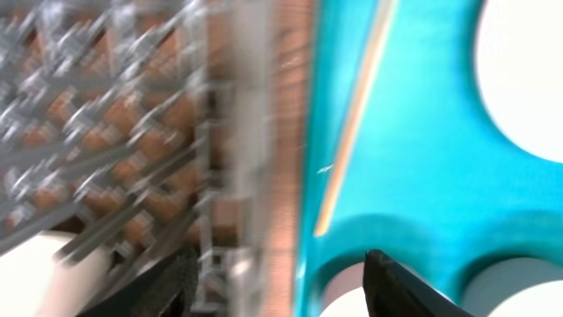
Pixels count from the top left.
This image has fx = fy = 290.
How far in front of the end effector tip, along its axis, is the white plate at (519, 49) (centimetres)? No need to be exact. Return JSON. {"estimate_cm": 15}
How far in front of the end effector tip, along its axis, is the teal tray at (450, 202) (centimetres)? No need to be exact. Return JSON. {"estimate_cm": 14}
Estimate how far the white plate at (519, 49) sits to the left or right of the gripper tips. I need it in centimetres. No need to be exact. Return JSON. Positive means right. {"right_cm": 17}
